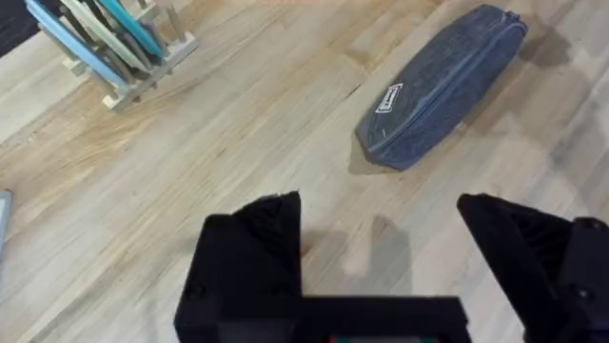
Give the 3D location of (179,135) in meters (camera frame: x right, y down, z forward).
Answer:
(-0.138, -0.044, 0.391)

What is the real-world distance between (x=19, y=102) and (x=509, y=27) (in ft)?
1.798

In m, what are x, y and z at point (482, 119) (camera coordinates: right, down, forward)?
(0.226, -0.069, 0.433)

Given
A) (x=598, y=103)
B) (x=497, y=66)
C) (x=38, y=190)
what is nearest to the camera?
(x=38, y=190)

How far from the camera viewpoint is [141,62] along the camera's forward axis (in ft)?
1.131

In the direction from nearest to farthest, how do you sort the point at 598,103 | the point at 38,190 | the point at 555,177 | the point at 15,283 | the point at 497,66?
the point at 15,283 < the point at 38,190 < the point at 497,66 < the point at 555,177 < the point at 598,103

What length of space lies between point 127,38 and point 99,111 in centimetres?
10.2

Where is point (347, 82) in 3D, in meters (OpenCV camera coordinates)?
(0.057, -0.114, 0.429)

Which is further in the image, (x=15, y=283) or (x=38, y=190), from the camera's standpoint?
(x=38, y=190)

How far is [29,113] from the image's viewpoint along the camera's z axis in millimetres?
382

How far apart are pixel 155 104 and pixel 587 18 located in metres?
0.596

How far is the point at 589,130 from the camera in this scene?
443 mm

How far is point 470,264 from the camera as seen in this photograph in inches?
15.10

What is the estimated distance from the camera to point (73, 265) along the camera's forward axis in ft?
1.136

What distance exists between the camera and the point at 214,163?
387 mm

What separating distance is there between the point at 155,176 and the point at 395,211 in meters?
0.268

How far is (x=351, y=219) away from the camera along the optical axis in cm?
38.4

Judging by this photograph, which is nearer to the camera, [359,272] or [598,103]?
[359,272]

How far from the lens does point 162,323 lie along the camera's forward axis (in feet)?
1.115

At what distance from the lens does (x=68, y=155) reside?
14.72 inches

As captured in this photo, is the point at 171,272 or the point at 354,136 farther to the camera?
the point at 354,136

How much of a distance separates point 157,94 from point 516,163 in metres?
0.436

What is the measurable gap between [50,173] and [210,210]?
0.173 meters
